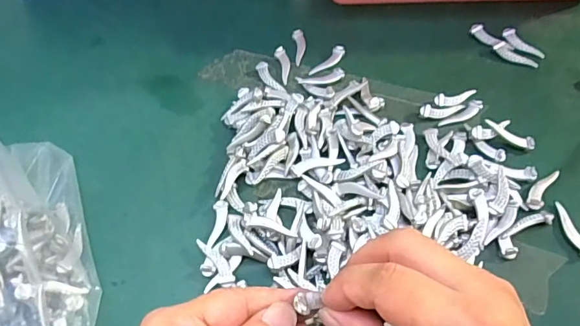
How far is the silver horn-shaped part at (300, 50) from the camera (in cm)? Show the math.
Opposite edges: (295, 30), (299, 65)
Physical size ≈ 3.1 cm
Size in the image = √((299 − 295)² + (65 − 30)²) = 35 px
Focal length ≈ 450 px
Depth = focal length × physical size ÷ size in the image = 450 × 3.1 ÷ 35 = 39.9 cm
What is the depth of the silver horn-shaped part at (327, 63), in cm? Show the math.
Opposite edges: (310, 75), (341, 45)
Physical size ≈ 3.7 cm
Size in the image = √((341 − 310)² + (75 − 45)²) = 43 px
Depth = focal length × physical size ÷ size in the image = 450 × 3.7 ÷ 43 = 38.7 cm
